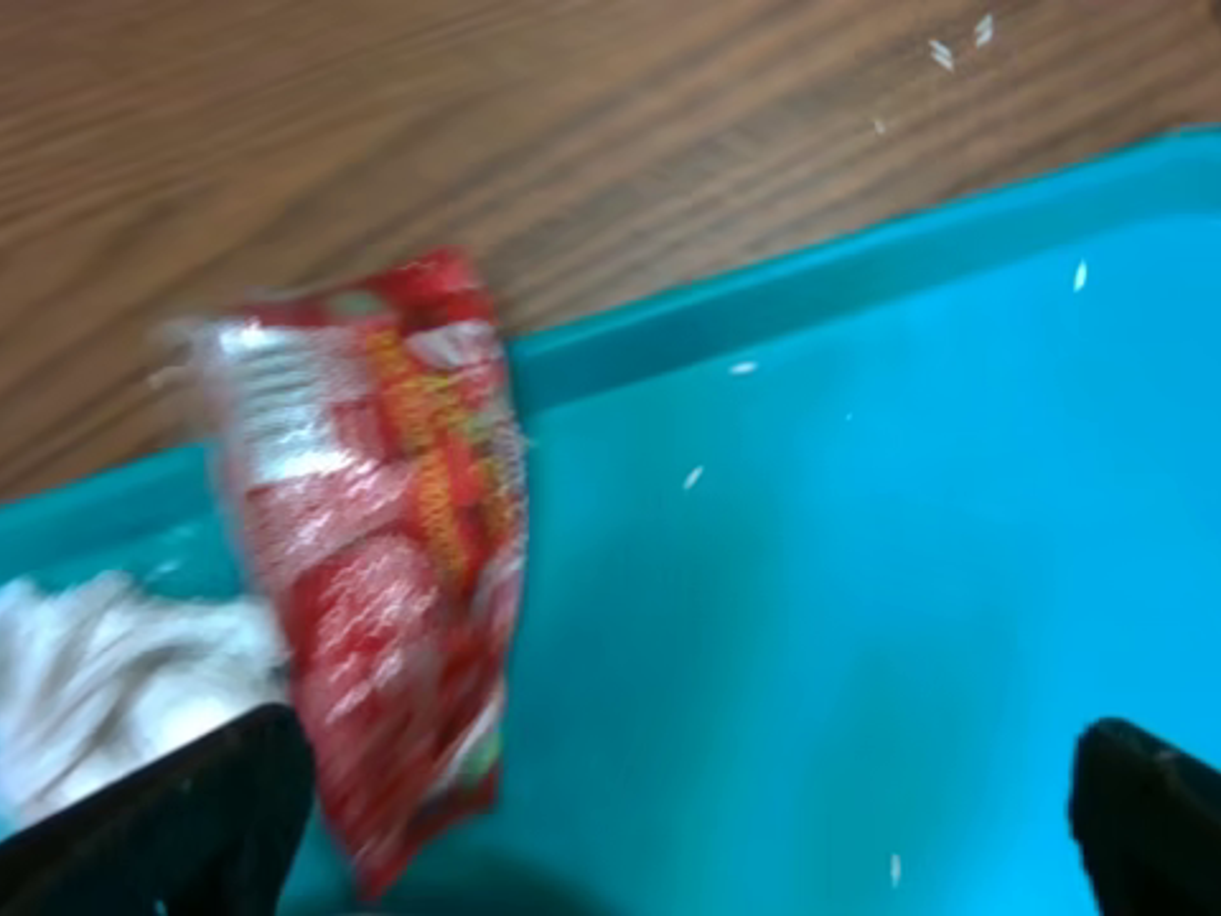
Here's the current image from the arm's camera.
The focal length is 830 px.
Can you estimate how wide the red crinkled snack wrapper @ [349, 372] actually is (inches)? 2.1in.
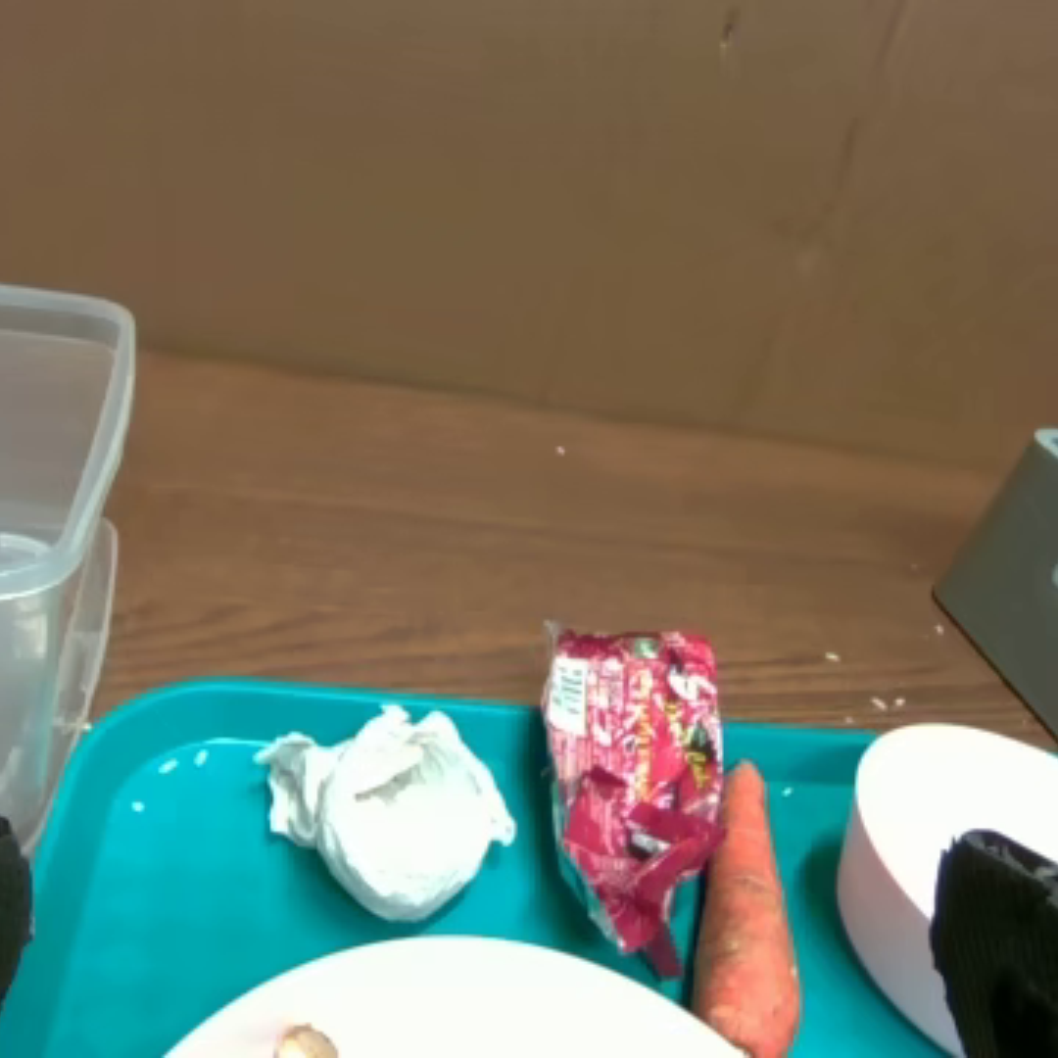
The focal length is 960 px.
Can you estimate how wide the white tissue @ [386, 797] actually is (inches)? 2.2in.
